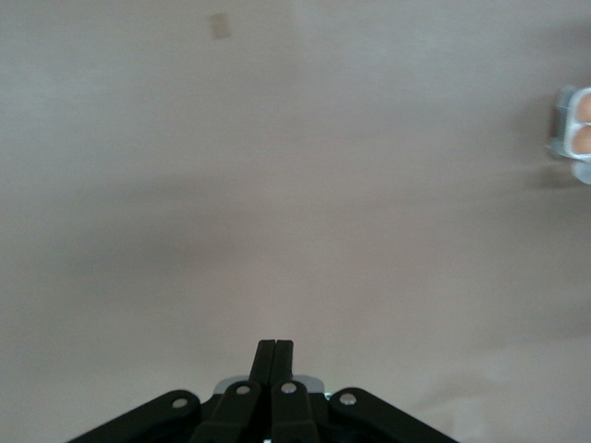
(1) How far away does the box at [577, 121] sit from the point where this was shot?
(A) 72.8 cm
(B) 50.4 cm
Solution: B
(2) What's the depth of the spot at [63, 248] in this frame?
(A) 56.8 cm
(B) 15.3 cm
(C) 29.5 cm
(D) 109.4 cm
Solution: A
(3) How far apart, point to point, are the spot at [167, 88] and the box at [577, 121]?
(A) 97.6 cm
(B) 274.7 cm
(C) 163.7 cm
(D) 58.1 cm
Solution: D
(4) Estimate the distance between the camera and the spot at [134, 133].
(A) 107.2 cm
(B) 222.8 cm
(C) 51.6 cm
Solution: C
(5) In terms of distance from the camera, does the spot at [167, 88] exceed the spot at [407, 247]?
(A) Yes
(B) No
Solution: B
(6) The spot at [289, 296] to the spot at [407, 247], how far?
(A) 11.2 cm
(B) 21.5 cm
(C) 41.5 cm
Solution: B
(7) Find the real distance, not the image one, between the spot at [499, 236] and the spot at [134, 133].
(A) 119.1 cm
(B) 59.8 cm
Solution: B
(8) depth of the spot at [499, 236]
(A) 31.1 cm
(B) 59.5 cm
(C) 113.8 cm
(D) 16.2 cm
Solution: B
